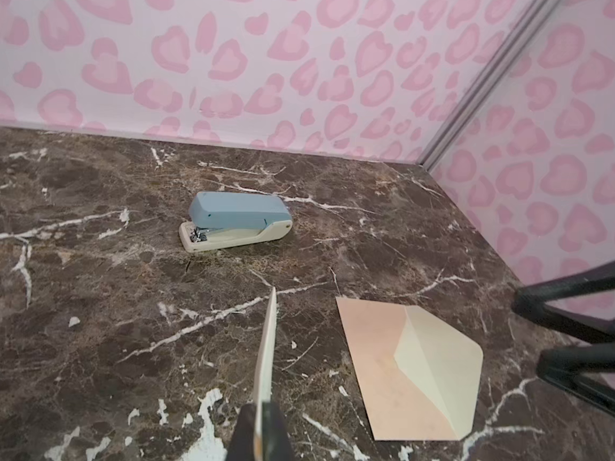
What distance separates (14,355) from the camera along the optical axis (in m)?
0.278

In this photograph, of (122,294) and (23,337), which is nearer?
(23,337)

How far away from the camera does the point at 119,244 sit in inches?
15.43

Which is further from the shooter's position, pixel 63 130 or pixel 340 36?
pixel 340 36

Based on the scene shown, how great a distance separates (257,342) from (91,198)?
0.262m

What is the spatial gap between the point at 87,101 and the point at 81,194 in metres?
0.164

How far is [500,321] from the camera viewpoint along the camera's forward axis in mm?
616

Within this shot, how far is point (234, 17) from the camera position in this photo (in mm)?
503

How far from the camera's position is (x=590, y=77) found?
0.694m

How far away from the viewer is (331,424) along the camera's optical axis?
14.77 inches

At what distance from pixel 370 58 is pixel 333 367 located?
1.653 feet

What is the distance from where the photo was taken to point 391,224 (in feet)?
2.185

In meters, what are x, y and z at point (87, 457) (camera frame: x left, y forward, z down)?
(0.172, 0.263, 0.166)

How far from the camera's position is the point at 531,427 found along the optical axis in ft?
1.632

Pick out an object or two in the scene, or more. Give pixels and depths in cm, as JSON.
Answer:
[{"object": "peach envelope", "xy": [396, 375], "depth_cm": 45.3}]

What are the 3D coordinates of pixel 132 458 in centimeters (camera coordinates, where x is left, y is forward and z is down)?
(14.2, 27.6, 17.1)

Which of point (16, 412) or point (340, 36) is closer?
point (16, 412)

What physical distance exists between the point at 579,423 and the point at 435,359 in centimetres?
21.5
